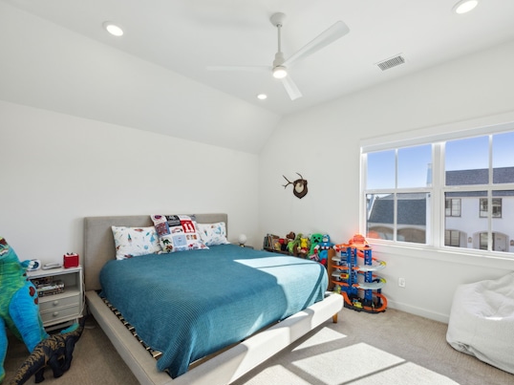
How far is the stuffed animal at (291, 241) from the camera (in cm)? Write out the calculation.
Edges: (292, 231), (290, 253)
Actual span ≈ 34.5 cm
Span in the image = sqrt((292 - 290)^2 + (253 - 231)^2) = 22 px
Focal length ≈ 250 px
Distance = focal length * actual span / span in the image = 250 * 34.5 / 22 = 392.0 cm
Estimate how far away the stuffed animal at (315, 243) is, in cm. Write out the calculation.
Edges: (313, 233), (312, 255)
Actual span ≈ 31.8 cm
Span in the image = sqrt((313 - 312)^2 + (255 - 233)^2) = 22 px
Distance = focal length * actual span / span in the image = 250 * 31.8 / 22 = 361.4 cm
